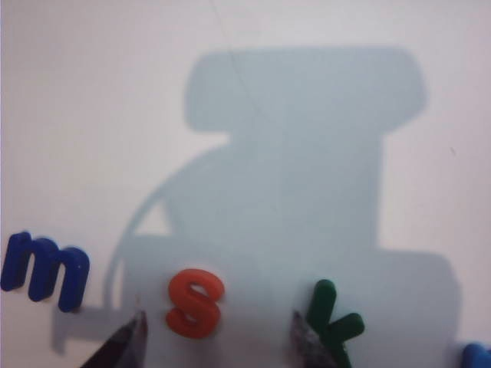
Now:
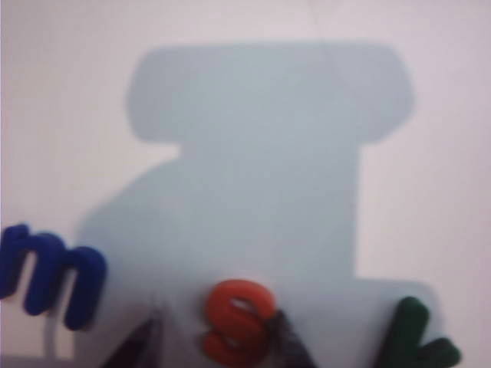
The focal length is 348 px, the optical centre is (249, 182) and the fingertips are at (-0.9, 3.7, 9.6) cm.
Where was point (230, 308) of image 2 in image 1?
[188, 291]
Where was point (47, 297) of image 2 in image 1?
[47, 288]
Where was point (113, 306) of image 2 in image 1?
[95, 293]
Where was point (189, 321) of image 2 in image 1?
[156, 301]
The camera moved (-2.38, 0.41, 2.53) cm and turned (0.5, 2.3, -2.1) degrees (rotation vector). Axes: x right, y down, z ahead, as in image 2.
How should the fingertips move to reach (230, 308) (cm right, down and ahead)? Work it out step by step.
In image 1: (188, 291)
Lens distortion: small
With the camera's turn undone = (188, 291) rotated by (-0.5, -2.3, 2.1) degrees = (169, 293)
Shift in x = 169 - 230 = -61 px
Pixels from centre = 169 - 249 = -80 px
Depth = (focal length * move right - pixels from centre * move ahead) / shift = (348 * (-2.38) - (-80) * 2.53) / (-61) = (-828.24 - (-202.4)) / (-61) = -625.84 / (-61) = 10.3 cm
Right of the camera = (x - centre x) * depth / focal length = (230 - 249) * 10.3 / 348 = -0.6 cm
Down from the camera = (y - centre y) * depth / focal length = (308 - 182) * 10.3 / 348 = 3.7 cm
From the fingertips = (right, down, depth) - fingertips = (-0.6, 3.7, 10.3) - (-0.9, 3.7, 9.6) = (0.3, 0.0, 0.7) cm
Between the fingers? maybe
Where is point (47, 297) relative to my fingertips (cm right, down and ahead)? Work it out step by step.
In image 1: (47, 288)
Lens distortion: small
With the camera's turn undone = (47, 288) rotated by (-0.5, -2.3, 2.1) degrees = (23, 286)
Shift in x = 23 - 47 = -24 px
Pixels from centre = 23 - 249 = -226 px
Depth = (focal length * move right - pixels from centre * move ahead) / shift = (348 * (-2.38) - (-226) * 2.53) / (-24) = (-828.24 - (-571.78)) / (-24) = -256.46 / (-24) = 10.7 cm
Right of the camera = (x - centre x) * depth / focal length = (47 - 249) * 10.7 / 348 = -6.2 cm
Down from the camera = (y - centre y) * depth / focal length = (297 - 182) * 10.7 / 348 = 3.5 cm
From the fingertips = (right, down, depth) - fingertips = (-6.2, 3.5, 10.7) - (-0.9, 3.7, 9.6) = (-5.3, -0.2, 1.1) cm
Between the fingers? no
